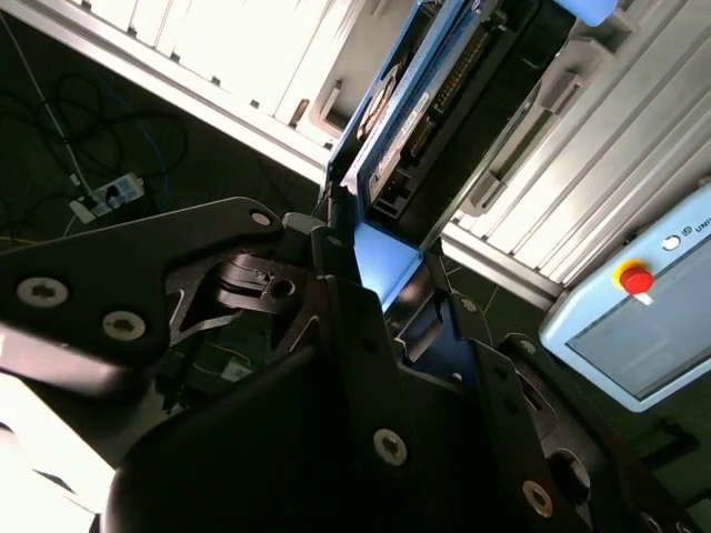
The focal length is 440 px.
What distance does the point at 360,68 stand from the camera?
0.394 metres

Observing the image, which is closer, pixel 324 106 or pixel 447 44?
pixel 447 44

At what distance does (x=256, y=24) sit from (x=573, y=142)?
1.059 ft

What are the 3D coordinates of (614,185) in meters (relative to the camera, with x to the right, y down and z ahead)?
(0.276, -0.083, 0.460)

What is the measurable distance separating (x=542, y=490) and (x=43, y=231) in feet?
5.426

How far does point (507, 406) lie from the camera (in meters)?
0.088

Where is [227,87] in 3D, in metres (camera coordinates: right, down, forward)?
(-0.118, -0.165, 0.409)

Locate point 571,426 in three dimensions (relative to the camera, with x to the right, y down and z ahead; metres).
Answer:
(0.051, 0.038, 0.103)

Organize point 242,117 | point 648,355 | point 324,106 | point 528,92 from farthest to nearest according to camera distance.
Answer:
point 648,355, point 242,117, point 324,106, point 528,92

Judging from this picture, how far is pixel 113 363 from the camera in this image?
0.061m

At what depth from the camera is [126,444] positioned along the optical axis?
0.201ft

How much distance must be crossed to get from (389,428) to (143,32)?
0.436m

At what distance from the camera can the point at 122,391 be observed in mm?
64

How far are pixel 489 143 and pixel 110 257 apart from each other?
0.102 m

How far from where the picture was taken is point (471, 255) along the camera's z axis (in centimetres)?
50.1

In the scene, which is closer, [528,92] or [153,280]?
[153,280]

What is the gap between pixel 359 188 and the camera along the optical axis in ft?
0.486

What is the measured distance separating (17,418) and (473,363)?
0.270ft

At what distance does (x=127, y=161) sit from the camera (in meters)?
1.273

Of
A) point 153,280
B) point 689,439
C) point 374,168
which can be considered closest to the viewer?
point 153,280

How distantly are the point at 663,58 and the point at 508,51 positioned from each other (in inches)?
15.51

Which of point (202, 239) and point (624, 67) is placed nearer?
point (202, 239)

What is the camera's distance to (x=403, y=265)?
13.4 centimetres
